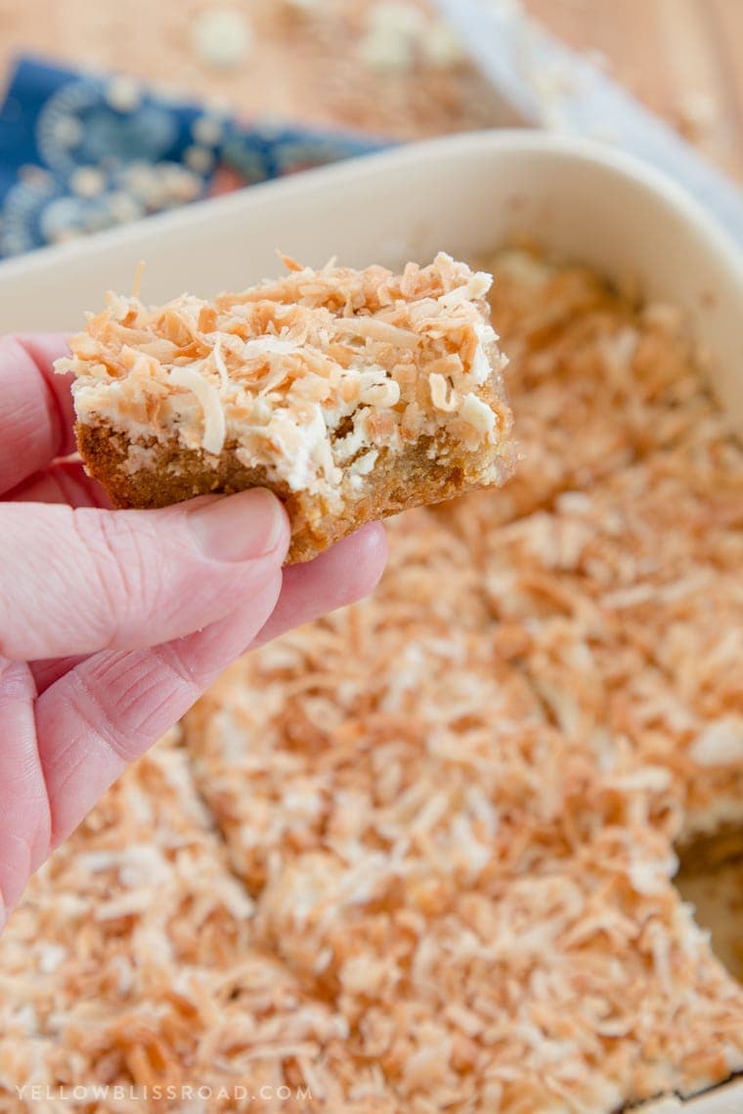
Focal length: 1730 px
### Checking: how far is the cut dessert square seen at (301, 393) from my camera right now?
221 millimeters.

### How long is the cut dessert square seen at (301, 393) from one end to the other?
56 millimeters.

